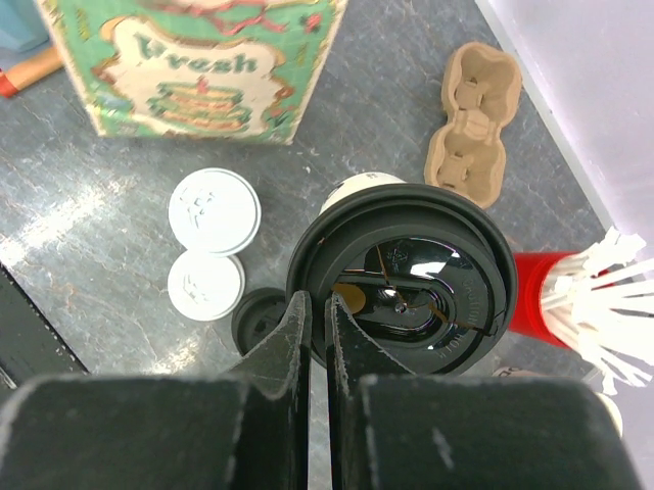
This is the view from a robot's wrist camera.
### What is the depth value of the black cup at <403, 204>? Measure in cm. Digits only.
14.8

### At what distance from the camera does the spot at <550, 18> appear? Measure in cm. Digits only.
54.1

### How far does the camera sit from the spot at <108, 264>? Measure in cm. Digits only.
46.4

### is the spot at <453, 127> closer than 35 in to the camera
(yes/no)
yes

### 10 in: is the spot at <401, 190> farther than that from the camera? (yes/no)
no

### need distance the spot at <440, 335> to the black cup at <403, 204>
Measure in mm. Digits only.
52

